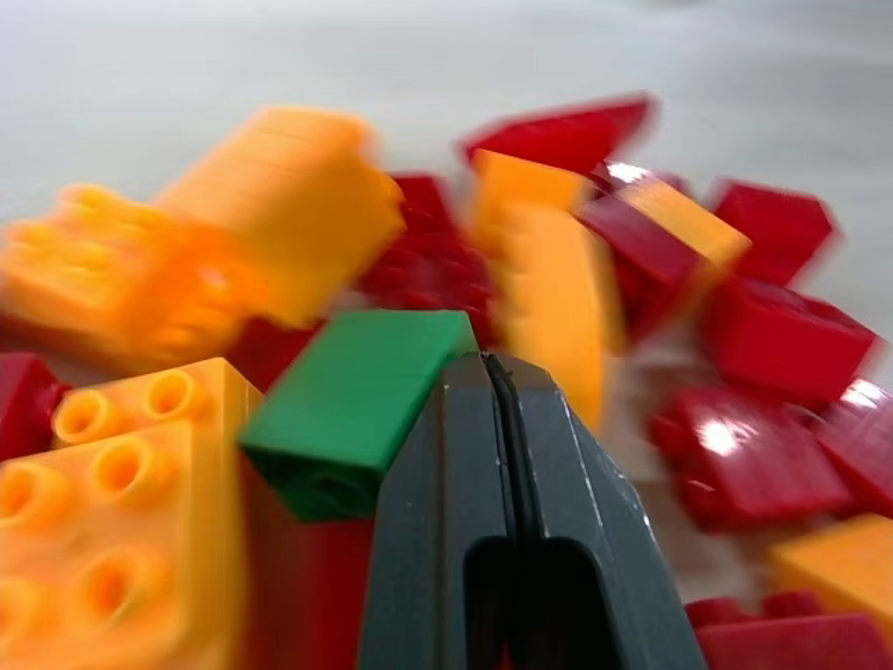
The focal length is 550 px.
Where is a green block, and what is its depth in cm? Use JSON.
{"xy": [327, 433], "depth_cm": 8.5}
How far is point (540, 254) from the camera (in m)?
0.14
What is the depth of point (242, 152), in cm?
13.5
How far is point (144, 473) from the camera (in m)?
0.08
